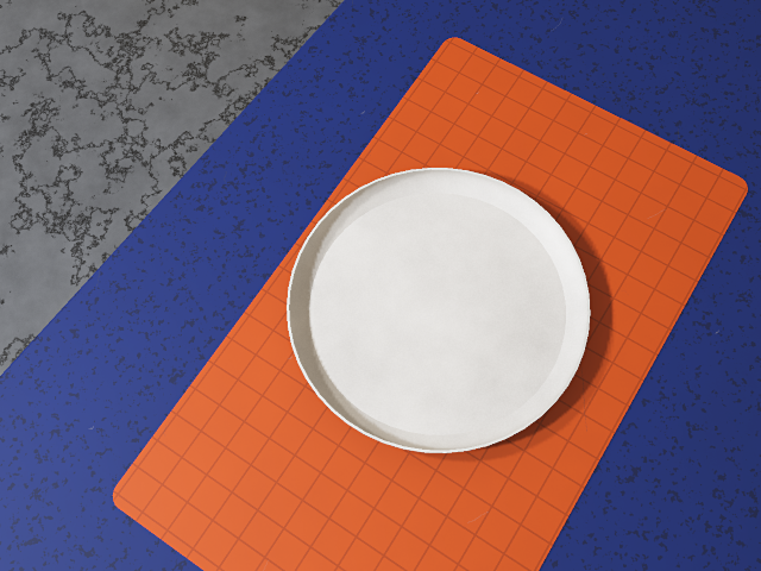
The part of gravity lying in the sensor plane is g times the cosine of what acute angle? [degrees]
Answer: 69
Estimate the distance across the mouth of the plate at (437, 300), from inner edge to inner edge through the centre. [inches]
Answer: 6.4
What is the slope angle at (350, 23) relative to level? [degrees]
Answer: 0
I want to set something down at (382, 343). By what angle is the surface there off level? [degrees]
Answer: 0
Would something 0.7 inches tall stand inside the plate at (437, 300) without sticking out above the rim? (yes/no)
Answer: No.
